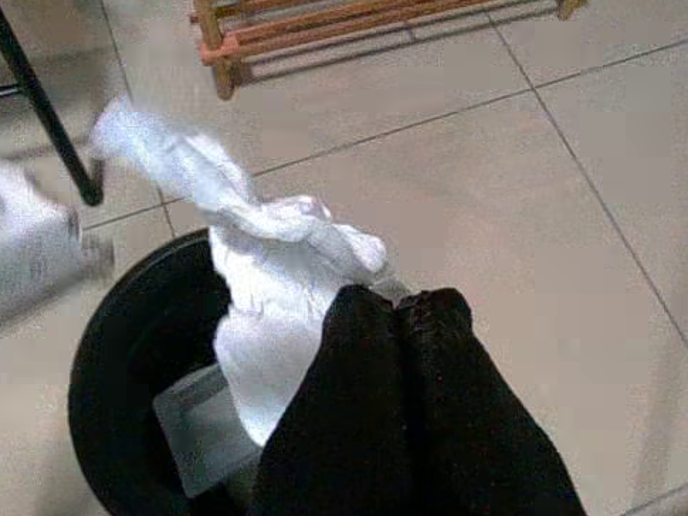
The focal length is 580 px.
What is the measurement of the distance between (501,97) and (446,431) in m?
0.818

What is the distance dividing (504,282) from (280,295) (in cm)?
63.3

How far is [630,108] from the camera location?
808 mm

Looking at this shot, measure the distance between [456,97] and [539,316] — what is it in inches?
13.05

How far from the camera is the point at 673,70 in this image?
2.727 ft

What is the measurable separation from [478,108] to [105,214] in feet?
1.722

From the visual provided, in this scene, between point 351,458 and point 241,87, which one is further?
point 241,87

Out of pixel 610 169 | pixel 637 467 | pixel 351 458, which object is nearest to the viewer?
pixel 351 458

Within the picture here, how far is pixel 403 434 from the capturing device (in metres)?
0.063

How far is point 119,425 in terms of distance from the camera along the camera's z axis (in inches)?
18.72

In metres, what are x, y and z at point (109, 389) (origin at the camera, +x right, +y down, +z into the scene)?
(-0.190, 0.107, 0.462)

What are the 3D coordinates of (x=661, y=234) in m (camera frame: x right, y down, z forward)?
(0.422, -0.031, 0.744)

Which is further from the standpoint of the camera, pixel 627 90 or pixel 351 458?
pixel 627 90

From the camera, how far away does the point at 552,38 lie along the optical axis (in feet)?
2.776

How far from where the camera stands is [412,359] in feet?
0.243

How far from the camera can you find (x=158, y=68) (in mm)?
810

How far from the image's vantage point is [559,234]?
74.2 centimetres

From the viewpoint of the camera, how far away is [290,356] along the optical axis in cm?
12.5

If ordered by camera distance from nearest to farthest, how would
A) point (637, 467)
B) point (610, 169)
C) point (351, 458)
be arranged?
point (351, 458) < point (637, 467) < point (610, 169)

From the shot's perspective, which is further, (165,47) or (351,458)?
(165,47)

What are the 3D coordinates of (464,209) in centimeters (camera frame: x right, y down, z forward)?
(16.0, -6.4, 75.2)

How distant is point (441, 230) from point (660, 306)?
292 millimetres

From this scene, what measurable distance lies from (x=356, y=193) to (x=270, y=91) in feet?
0.644
